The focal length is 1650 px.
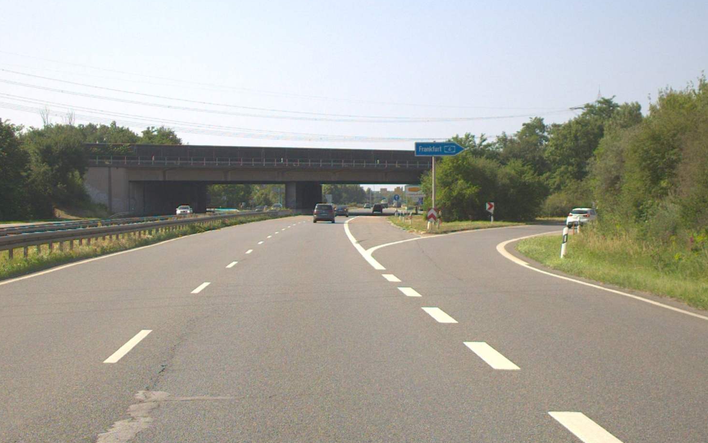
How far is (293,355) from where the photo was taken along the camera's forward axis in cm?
1668

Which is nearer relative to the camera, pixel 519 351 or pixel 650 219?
pixel 519 351

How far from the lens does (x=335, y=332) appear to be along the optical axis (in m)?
19.7

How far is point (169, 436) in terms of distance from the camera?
1077 centimetres

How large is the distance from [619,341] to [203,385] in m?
7.14

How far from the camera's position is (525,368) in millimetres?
15782

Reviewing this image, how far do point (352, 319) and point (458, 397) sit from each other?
359 inches

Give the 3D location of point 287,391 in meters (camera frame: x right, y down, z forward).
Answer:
(-0.55, 1.39, 13.54)

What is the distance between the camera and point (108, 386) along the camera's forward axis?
44.6 ft

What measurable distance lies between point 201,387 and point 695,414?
409 cm

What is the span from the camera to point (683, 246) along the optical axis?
47019 millimetres

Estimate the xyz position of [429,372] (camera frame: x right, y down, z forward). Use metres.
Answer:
(0.71, 1.40, 15.39)

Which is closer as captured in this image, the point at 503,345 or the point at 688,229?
the point at 503,345

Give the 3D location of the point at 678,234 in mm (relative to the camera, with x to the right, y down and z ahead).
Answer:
(8740, 352, 44579)

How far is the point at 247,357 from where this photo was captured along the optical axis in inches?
646

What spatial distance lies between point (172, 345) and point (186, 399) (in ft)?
15.7

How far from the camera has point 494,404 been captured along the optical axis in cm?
1284

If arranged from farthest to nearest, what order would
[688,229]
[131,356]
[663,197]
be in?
[663,197]
[688,229]
[131,356]

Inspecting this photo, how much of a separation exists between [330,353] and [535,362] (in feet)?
6.95

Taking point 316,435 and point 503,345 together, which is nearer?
point 316,435

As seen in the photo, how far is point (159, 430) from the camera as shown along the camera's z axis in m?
11.1

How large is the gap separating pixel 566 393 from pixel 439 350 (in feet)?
12.4

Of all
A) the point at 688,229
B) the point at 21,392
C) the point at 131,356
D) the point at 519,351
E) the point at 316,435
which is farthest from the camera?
the point at 688,229
